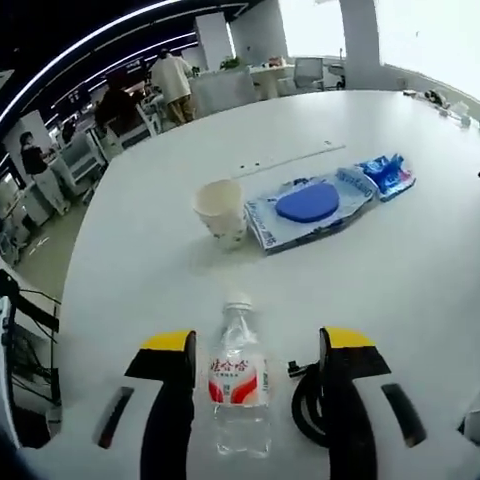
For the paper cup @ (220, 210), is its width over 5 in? no
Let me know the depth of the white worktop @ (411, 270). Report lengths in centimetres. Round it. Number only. 23
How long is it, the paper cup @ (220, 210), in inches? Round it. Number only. 4
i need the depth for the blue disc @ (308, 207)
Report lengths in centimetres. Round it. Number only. 31
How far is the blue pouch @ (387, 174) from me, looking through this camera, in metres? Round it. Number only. 0.34
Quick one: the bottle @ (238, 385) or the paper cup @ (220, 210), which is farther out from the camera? paper cup
